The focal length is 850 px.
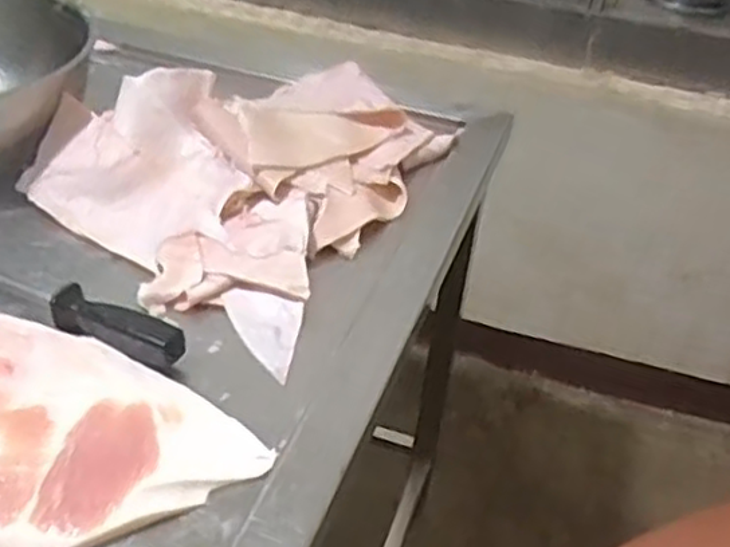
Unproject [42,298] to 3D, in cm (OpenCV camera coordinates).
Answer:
(-27.9, 2.3, 75.3)

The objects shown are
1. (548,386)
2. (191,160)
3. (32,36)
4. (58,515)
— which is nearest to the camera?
(58,515)

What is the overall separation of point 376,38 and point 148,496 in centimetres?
116.5

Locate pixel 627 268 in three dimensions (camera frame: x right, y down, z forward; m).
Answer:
(0.522, -0.008, 1.674)

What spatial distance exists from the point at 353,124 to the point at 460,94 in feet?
1.990

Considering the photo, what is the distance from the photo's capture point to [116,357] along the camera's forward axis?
2.343 ft

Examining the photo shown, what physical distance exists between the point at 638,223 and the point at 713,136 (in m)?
0.216

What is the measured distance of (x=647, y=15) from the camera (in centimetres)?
147.5

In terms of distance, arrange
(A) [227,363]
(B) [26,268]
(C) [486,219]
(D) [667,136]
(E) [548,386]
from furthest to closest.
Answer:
(E) [548,386] → (C) [486,219] → (D) [667,136] → (B) [26,268] → (A) [227,363]

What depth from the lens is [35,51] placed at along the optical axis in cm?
104.6

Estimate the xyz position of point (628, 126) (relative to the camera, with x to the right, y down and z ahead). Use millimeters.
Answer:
(453, -250, 1459)

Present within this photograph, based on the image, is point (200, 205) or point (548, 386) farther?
point (548, 386)

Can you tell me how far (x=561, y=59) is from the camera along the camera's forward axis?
150.7cm

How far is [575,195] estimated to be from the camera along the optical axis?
1596 millimetres

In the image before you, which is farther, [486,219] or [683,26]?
[486,219]

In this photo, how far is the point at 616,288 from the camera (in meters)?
1.713

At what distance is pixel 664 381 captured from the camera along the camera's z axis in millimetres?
1787

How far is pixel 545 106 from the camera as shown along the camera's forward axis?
1.466m

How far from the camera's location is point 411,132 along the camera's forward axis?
3.381 ft

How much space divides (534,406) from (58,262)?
1.203 metres

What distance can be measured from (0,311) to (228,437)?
10.13 inches

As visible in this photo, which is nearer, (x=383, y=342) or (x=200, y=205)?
(x=383, y=342)

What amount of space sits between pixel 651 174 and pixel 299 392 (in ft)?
3.334
